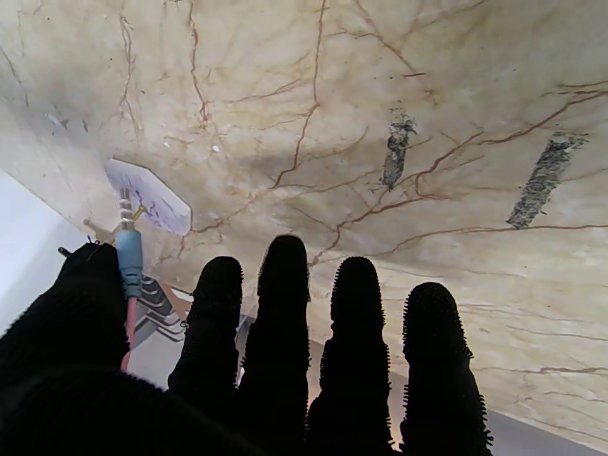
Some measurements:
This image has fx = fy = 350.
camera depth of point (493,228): 17 cm
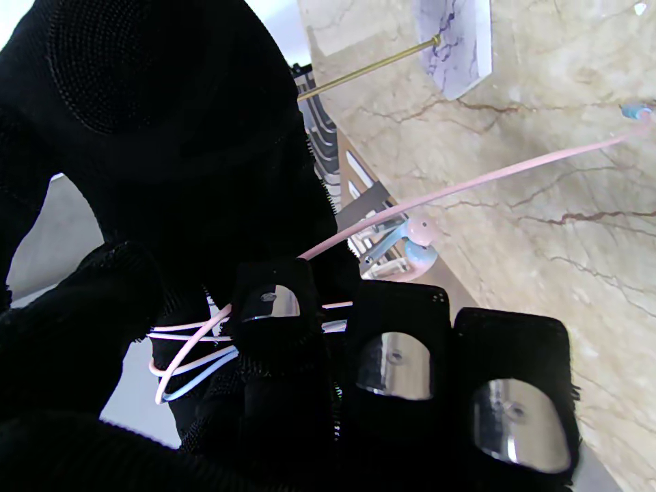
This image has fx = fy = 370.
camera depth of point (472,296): 49 cm
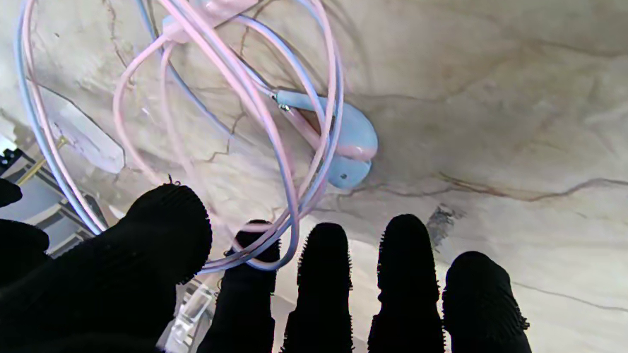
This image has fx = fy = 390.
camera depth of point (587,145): 9 cm
